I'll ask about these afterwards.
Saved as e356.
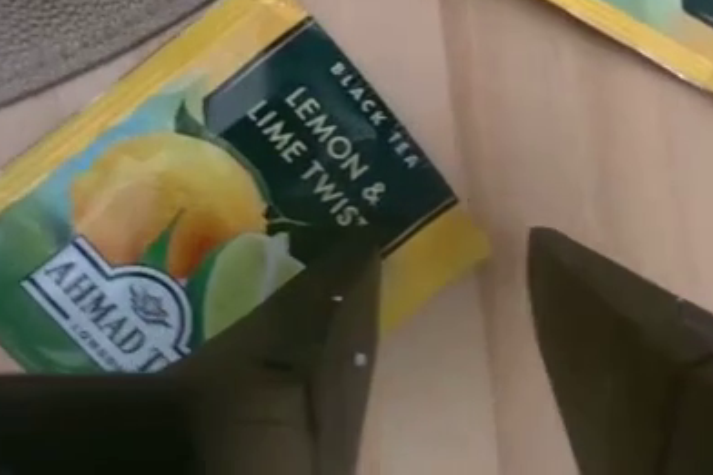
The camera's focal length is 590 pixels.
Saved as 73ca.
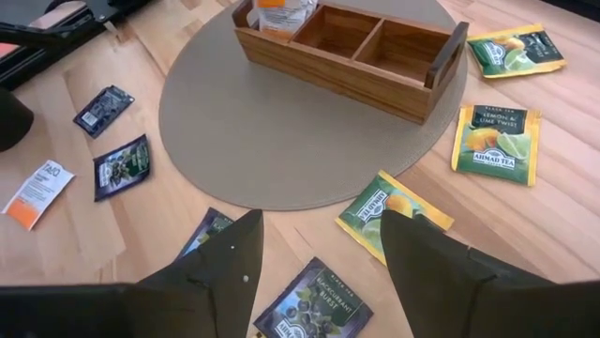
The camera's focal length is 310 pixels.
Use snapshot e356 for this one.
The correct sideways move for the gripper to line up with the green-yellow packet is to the left.
